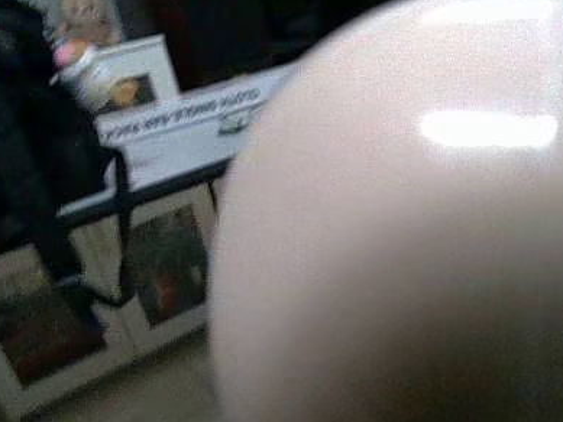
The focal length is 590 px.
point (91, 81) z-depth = 80.0 centimeters
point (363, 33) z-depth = 6.2 centimeters
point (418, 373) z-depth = 4.8 centimeters
